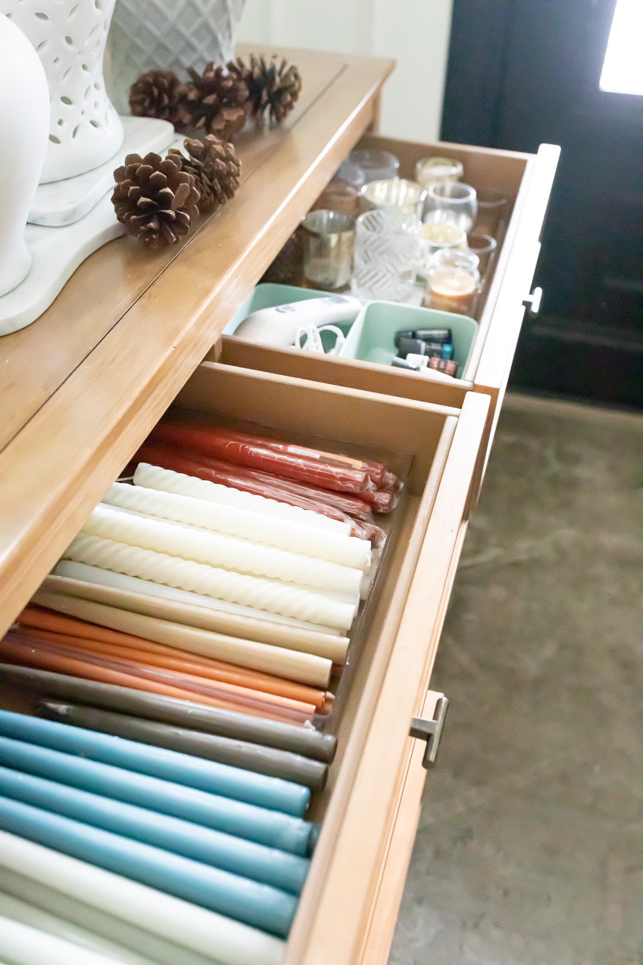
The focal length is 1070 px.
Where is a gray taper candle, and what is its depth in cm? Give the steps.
Location: (192, 744)
Opposite edges: (38, 707), (325, 776)
Span in the image = √((325 − 38)² + (776 − 707)²) = 295 px
Actual span ≈ 20.0 cm
Distance from the camera = focal length × actual span ÷ span in the image = 1070 × 20.0 ÷ 295 = 72.5 cm
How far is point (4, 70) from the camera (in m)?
0.68
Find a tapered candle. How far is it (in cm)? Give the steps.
Location: (158, 652)
Opposite edges: (19, 617), (323, 699)
Span in the image = √((323 − 19)² + (699 − 617)²) = 315 px
Actual span ≈ 23.1 cm
Distance from the camera = focal length × actual span ÷ span in the image = 1070 × 23.1 ÷ 315 = 78.5 cm
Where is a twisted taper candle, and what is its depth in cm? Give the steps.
Location: (210, 582)
Opposite edges: (69, 547), (352, 619)
Span in the image = √((352 − 69)² + (619 − 547)²) = 292 px
Actual span ≈ 22.2 cm
Distance from the camera = focal length × actual span ÷ span in the image = 1070 × 22.2 ÷ 292 = 81.3 cm
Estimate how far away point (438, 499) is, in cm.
76.0
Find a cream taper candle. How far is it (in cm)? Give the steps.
Location: (198, 639)
Opposite edges: (33, 598), (328, 676)
Span in the image = √((328 − 33)² + (676 − 598)²) = 305 px
Actual span ≈ 22.2 cm
Distance from the camera = focal length × actual span ÷ span in the image = 1070 × 22.2 ÷ 305 = 77.9 cm
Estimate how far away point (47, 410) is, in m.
0.69
